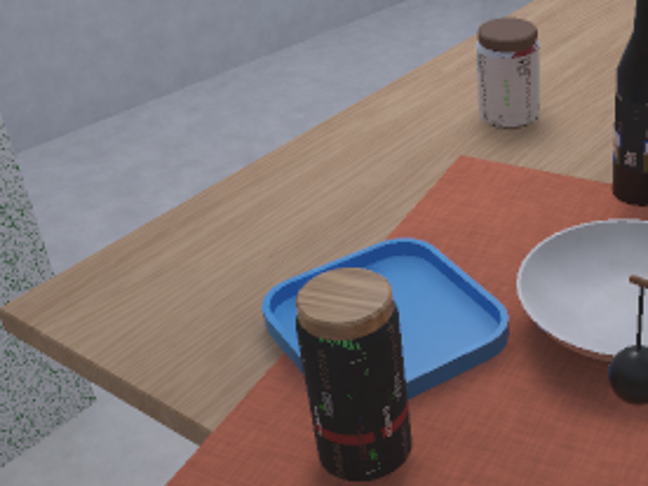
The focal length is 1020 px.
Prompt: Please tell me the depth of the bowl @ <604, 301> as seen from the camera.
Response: 0.879 metres

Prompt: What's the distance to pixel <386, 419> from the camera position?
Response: 0.720 metres

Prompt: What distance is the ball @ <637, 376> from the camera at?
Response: 0.635 metres

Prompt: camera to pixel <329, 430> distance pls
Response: 0.728 metres

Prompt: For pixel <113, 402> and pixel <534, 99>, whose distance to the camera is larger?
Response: pixel <113, 402>

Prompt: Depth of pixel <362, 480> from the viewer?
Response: 0.746 metres

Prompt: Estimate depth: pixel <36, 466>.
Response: 2.152 metres

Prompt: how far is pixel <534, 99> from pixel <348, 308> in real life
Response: 0.560 metres

